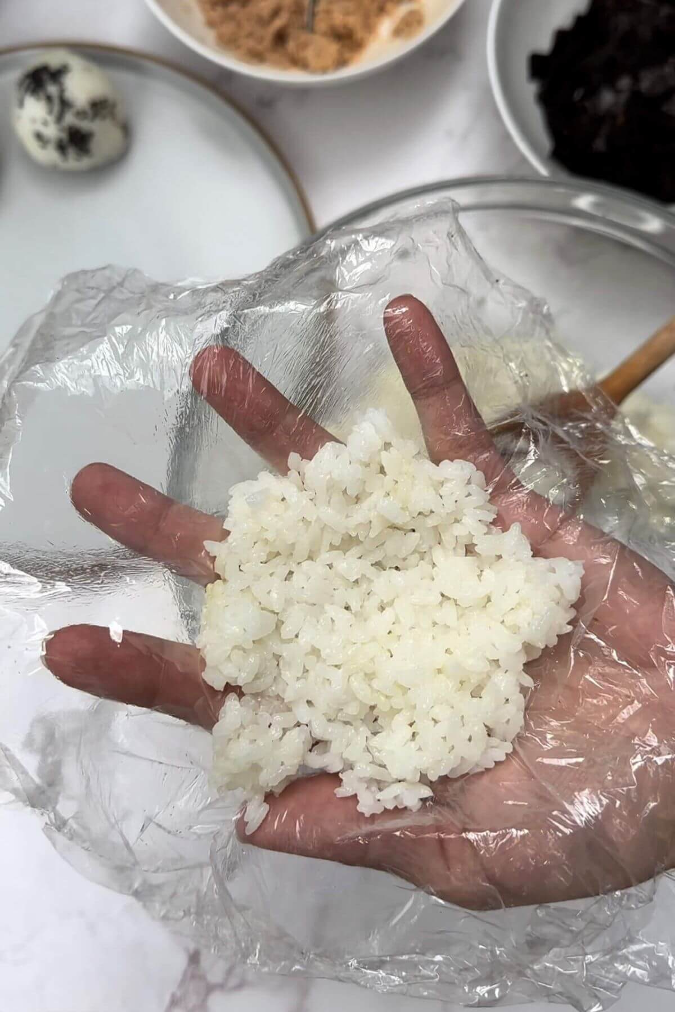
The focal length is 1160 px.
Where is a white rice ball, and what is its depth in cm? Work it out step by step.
Location: (372, 624)
Edges: (247, 828), (472, 466)
Apparent size = sqrt((472 - 247)**2 + (828 - 466)**2) = 426 px
Real size ~ 9.3 cm
Distance from the camera = focal length * real size / apparent size = 1160 * 9.3 / 426 = 25.3 cm
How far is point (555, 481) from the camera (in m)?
0.29
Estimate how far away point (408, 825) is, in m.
0.25
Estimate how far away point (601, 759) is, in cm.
25.5
